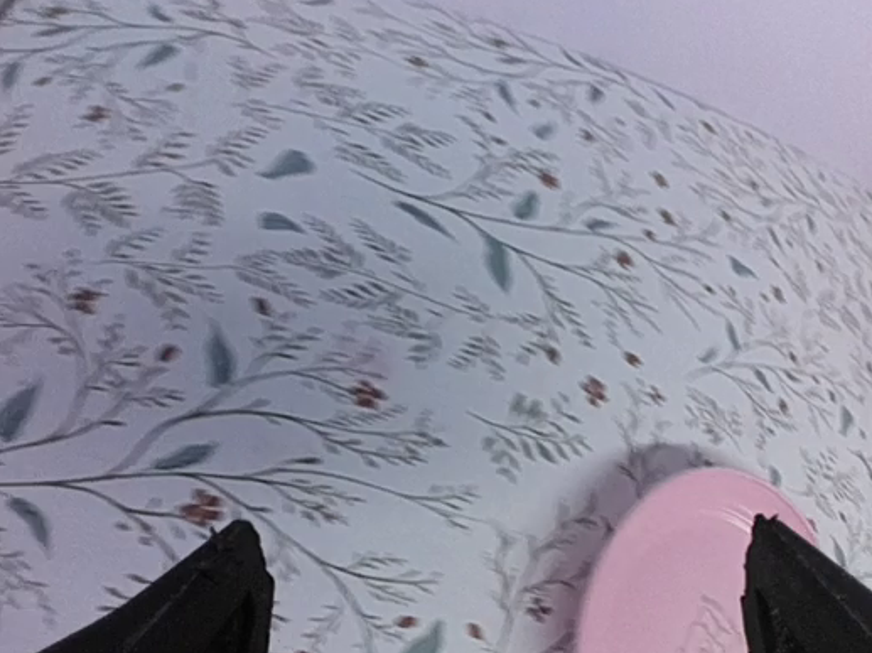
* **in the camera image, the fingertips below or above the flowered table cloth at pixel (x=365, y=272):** below
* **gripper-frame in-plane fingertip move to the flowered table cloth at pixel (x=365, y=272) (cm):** left by 7 / down by 4
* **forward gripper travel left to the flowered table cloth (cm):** 20
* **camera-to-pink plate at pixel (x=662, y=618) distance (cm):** 25
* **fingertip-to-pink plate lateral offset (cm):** right by 8
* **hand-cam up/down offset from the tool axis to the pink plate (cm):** down by 18
